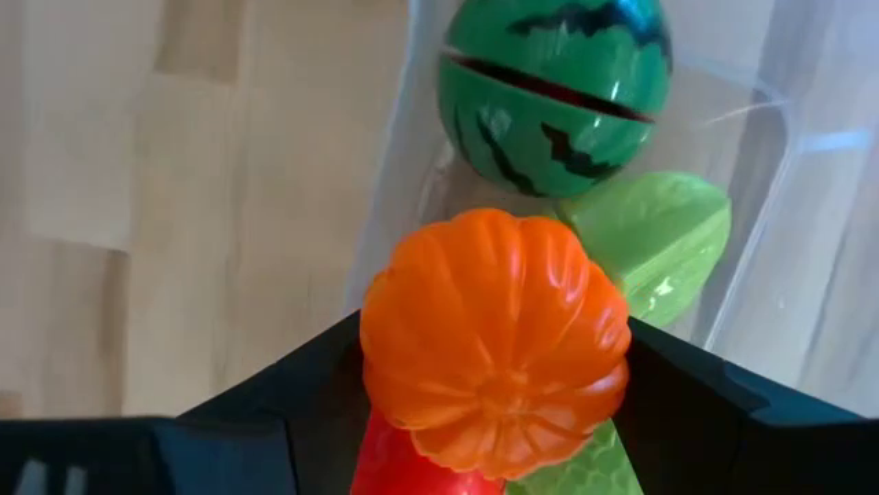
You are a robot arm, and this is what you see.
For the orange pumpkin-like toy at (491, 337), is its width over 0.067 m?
No.
